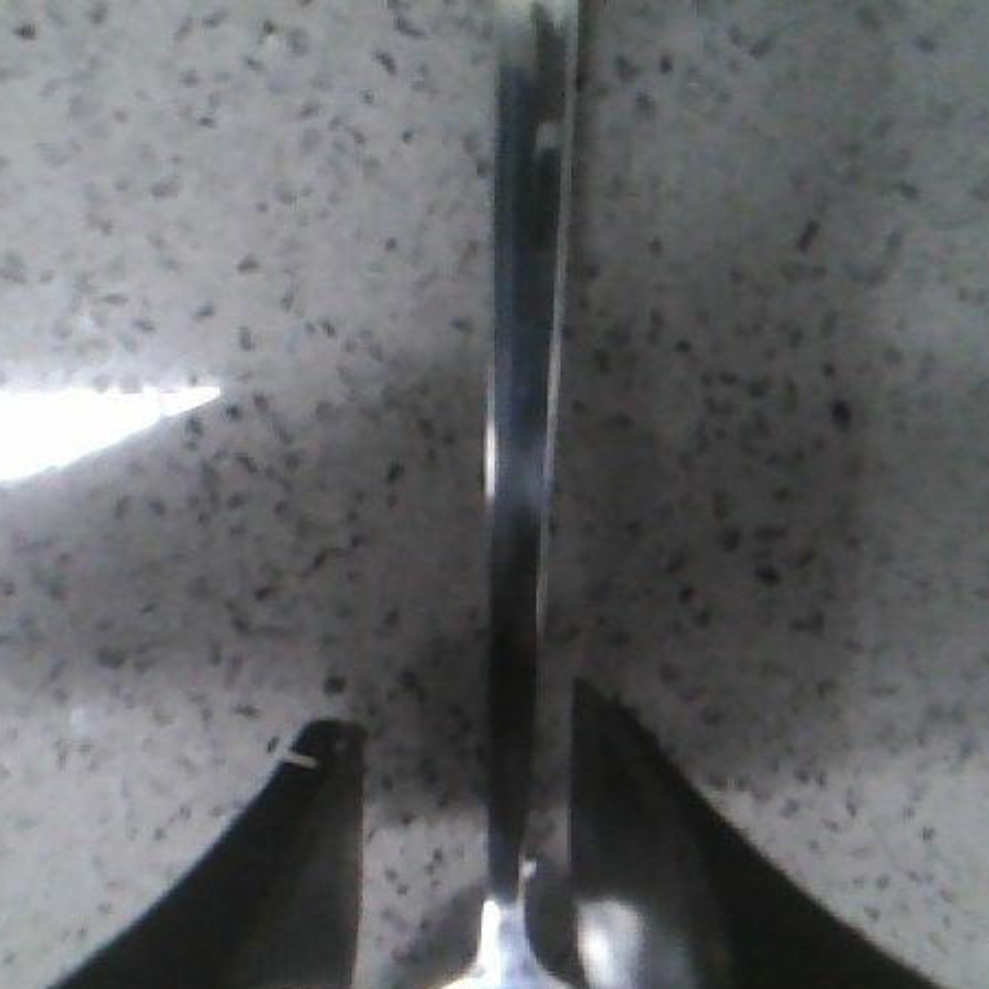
From the fingertips, the distance to the slim shiny metal utensil handle comes to 7.5 cm.
